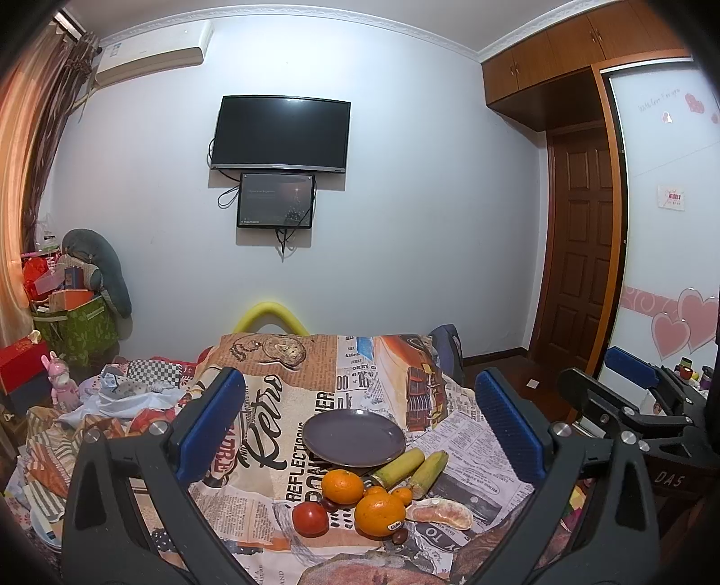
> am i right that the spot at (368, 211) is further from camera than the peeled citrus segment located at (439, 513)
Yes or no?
yes
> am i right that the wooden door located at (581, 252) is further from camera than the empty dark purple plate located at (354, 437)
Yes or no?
yes
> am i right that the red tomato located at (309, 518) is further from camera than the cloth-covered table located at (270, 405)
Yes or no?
no
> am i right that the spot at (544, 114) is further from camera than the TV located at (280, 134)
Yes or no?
yes
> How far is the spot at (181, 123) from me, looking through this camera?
1117 millimeters
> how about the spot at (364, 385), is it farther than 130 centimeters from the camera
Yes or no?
no
